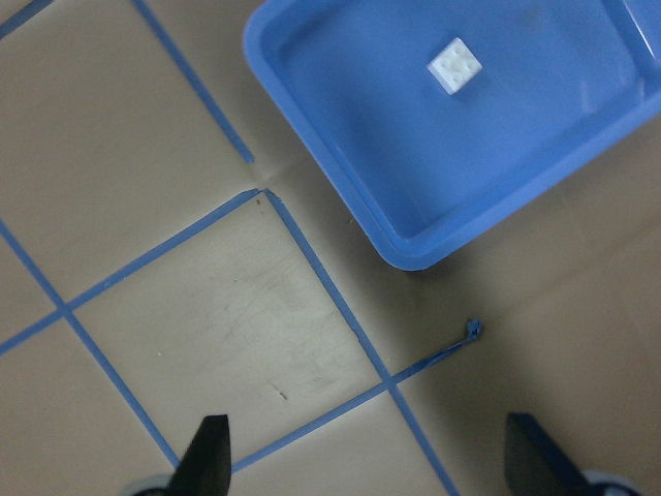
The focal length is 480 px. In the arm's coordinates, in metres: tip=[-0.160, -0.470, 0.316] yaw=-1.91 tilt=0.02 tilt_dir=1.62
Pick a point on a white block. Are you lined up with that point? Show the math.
White block: at (455, 66)
Spot straight below the gripper: (352, 268)
Offset right in the picture ≈ 0.095 m
Offset up in the picture ≈ 0.187 m
Picture right, in the arm's axes = (cos(yaw), sin(yaw)) = (cos(-1.91), sin(-1.91)) = (-0.333, -0.943)
Picture up, in the arm's axes = (-sin(yaw), cos(yaw)) = (0.943, -0.333)
Move = offset right × picture right + offset up × picture up = 0.095 × (-0.333, -0.943) + 0.187 × (0.943, -0.333) = (0.145, -0.152) m
Target = tip + move = (-0.160, -0.470) + (0.145, -0.152) = (-0.015, -0.622) m
Distance to move = √(0.145² + (-0.152)²) = 0.210 m
Lined up (within 0.02 m)? 0.210 ≥ 0.02, so no
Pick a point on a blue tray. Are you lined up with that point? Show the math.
Blue tray: at (430, 165)
Spot straight below the gripper: (352, 268)
Offset right in the picture ≈ 0.075 m
Offset up in the picture ≈ 0.100 m
Picture right, in the arm's axes = (cos(yaw), sin(yaw)) = (cos(-1.91), sin(-1.91)) = (-0.333, -0.943)
Picture up, in the arm's axes = (-sin(yaw), cos(yaw)) = (0.943, -0.333)
Move = offset right × picture right + offset up × picture up = 0.075 × (-0.333, -0.943) + 0.100 × (0.943, -0.333) = (0.069, -0.104) m
Target = tip + move = (-0.160, -0.470) + (0.069, -0.104) = (-0.091, -0.574) m
Distance to move = √(0.069² + (-0.104)²) = 0.125 m
Lined up (within 0.02 m)? 0.125 ≥ 0.02, so no
